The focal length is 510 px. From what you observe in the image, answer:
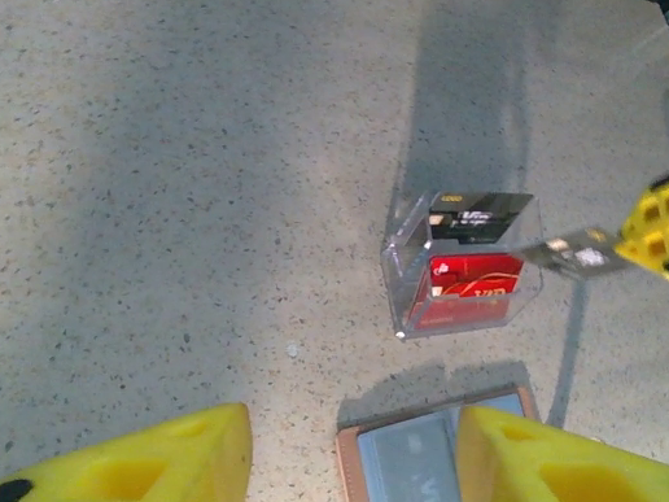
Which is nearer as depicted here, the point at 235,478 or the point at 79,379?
the point at 235,478

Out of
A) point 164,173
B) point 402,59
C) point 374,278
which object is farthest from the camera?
point 402,59

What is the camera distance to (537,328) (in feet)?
1.33

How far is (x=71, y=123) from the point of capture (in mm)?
302

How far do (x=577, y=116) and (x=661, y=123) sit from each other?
0.16 meters

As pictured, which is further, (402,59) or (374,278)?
(402,59)

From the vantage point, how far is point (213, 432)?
7.8 centimetres

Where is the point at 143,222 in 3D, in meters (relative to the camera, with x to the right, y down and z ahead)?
(-0.113, -0.017, 0.301)

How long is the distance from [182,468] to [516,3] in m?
0.62

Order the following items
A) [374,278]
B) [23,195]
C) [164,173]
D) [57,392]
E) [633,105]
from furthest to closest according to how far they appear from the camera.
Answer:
[633,105]
[374,278]
[164,173]
[23,195]
[57,392]

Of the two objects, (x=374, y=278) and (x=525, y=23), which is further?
(x=525, y=23)

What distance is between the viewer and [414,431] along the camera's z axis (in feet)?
1.05

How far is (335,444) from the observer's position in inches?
12.04

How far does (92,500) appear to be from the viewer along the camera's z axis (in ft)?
0.21

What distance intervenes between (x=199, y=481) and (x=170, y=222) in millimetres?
259

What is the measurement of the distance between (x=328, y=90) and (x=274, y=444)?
26.0 centimetres

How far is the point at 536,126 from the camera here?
0.49 meters

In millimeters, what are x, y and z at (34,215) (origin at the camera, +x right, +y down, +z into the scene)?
(-164, -19, 277)

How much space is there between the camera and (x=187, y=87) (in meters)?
0.34

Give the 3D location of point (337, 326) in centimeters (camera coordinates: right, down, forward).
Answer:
(0.2, 4.9, 33.2)

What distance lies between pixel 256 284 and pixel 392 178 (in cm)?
14.3

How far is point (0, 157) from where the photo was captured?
279 mm

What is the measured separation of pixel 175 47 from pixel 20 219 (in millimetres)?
157
